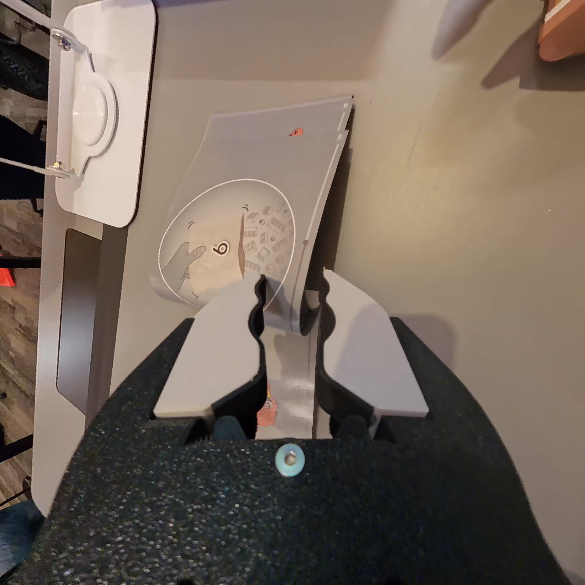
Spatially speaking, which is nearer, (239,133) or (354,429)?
(354,429)

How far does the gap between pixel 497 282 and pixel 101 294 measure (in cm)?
40.2

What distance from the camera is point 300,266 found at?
0.471 feet

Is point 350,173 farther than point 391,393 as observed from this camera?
Yes

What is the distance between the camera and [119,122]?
10.44 inches

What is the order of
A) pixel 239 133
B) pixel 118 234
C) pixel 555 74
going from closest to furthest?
1. pixel 555 74
2. pixel 239 133
3. pixel 118 234

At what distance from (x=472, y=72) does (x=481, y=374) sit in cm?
17.8

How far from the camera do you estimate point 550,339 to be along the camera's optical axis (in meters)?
0.137

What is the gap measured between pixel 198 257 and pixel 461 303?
0.583ft

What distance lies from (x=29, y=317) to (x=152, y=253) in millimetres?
3018

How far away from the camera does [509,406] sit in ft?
0.485

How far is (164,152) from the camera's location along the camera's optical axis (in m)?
0.247

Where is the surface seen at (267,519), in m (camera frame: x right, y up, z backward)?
(-0.004, -0.039, -0.042)

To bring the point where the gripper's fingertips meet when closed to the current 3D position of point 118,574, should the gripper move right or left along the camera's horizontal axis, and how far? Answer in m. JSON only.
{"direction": "left", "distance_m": 0.026}

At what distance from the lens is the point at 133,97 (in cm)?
25.2

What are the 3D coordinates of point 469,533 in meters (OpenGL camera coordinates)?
(0.029, -0.040, -0.041)

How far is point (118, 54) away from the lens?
25.6cm

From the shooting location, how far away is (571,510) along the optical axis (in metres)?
0.140

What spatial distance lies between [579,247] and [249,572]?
194 millimetres

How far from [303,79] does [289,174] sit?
8.4 cm

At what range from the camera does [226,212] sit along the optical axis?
174 mm

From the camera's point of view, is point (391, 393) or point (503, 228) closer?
point (391, 393)

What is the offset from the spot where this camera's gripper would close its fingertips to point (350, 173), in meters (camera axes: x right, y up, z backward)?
(0.042, 0.075, -0.030)

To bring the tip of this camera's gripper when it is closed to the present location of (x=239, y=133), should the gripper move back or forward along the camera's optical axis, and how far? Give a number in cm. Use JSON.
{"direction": "forward", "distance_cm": 5.3}

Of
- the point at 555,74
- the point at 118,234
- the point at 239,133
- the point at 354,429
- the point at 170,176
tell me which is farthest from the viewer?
the point at 118,234

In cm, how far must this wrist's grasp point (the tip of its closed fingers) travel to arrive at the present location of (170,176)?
19.2

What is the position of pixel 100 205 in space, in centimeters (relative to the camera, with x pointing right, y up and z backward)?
(-22.8, 10.3, -29.1)
